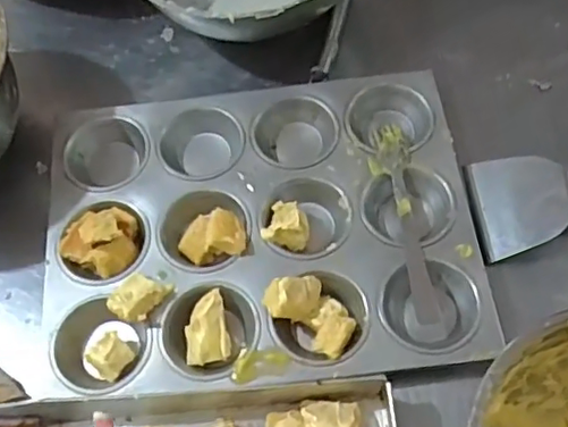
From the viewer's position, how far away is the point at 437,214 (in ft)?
1.740

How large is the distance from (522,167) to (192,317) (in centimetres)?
28.9

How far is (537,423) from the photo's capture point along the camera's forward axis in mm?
449

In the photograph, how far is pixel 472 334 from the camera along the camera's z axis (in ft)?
1.547

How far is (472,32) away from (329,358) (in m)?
0.375

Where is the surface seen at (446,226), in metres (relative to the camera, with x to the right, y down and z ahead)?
(0.126, 0.010, 0.510)

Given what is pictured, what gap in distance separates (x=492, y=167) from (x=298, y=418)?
0.264 metres

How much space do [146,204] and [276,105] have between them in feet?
0.456

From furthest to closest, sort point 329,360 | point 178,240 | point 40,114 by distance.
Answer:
1. point 40,114
2. point 178,240
3. point 329,360

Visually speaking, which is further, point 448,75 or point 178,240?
point 448,75

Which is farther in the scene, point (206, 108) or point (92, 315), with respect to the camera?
point (206, 108)

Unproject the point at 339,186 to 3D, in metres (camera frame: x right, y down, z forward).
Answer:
(0.045, -0.021, 0.529)

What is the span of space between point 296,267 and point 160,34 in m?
0.293

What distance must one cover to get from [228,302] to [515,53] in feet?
1.202

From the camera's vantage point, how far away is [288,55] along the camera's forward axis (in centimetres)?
63.5

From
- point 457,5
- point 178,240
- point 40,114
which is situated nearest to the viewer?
point 178,240

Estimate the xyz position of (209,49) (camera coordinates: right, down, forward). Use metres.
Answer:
(-0.071, -0.156, 0.626)

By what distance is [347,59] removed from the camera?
67.3 centimetres

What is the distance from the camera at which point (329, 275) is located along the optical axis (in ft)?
1.639

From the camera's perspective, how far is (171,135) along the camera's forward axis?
565 mm

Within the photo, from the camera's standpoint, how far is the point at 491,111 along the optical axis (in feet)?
1.979

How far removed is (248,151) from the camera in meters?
0.556

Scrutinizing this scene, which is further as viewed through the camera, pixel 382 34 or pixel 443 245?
pixel 382 34
